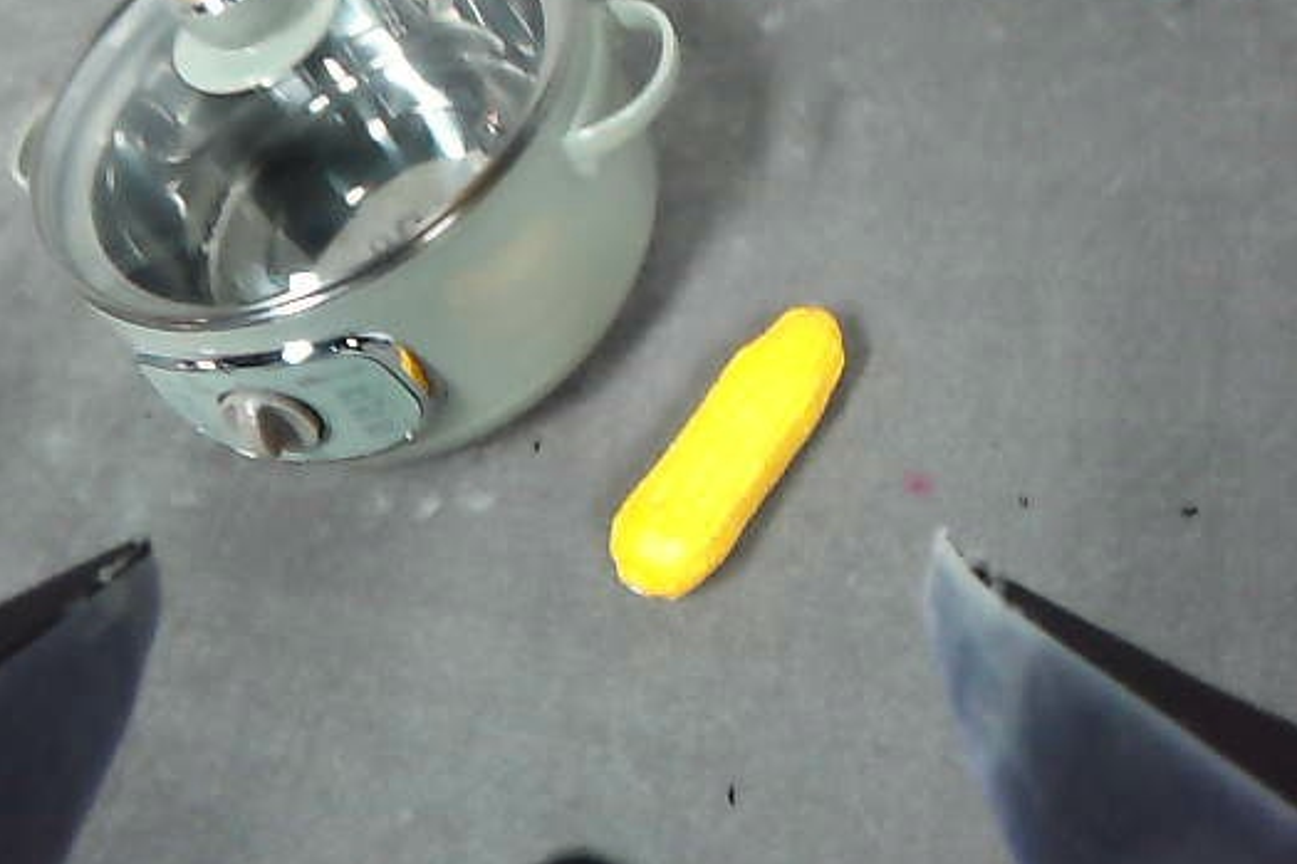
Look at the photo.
Q1. Ranking the objects by how close they appear to the image's bottom edge, closest first, does the lid rank above the corn?
A1. no

Q2. If the image were displayed upside down on a monitor, which of the lid or the corn would a viewer see further up the screen?
A2. the corn

Q3. Would a sleeve tailored to the pot near (340, 172) be too loose on the corn?
A3. yes

Q4. Suppose a calibration error shifted a marker from the corn to the lid. In which direction is the shift, right or left?
A4. left

Q5. In a swap of the lid and the corn, is the corn's trip across the image toward the left or right?
A5. left

Q6. If you rescaled a life-size picture of the corn to the real size of the pot near (340, 172), would it get bigger?
A6. yes

